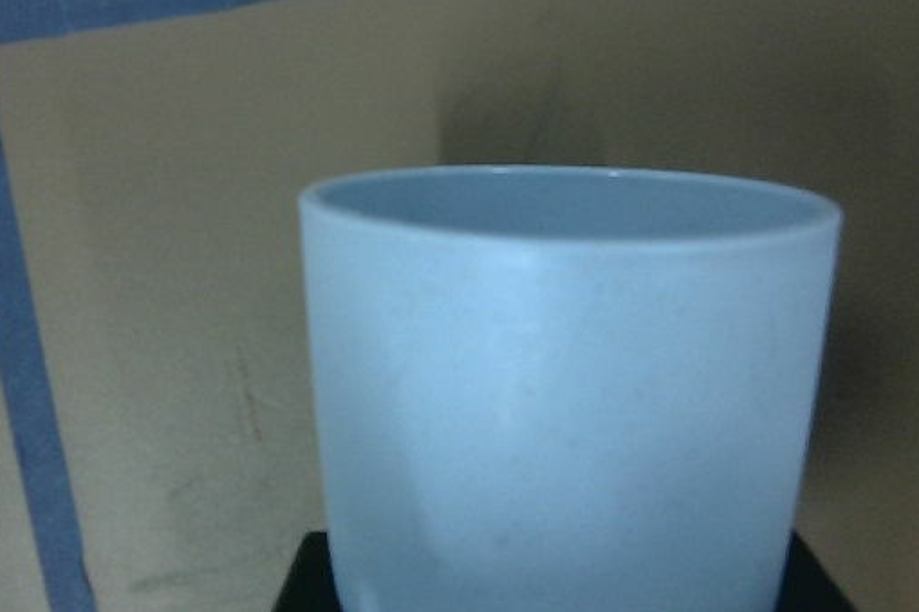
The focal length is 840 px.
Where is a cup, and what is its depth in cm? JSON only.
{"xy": [564, 358], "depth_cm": 10.2}
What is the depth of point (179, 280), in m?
0.171
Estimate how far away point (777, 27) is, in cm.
16.5
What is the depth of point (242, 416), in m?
0.174
